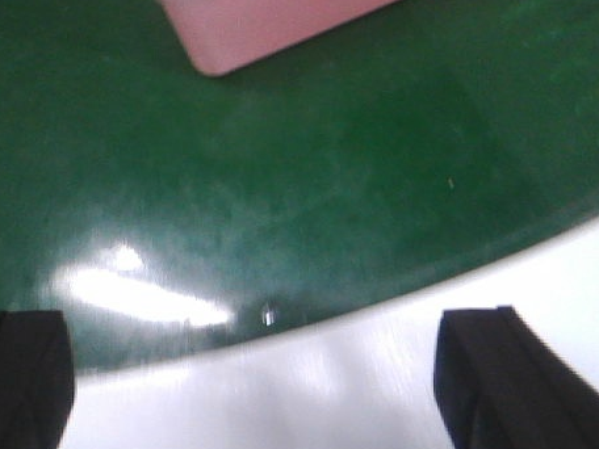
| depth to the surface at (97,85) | 12.7 inches. |
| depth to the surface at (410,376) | 9.9 inches. |
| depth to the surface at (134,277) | 11.4 inches. |
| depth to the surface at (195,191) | 11.9 inches. |
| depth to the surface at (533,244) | 11.4 inches. |
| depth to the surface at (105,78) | 12.7 inches. |
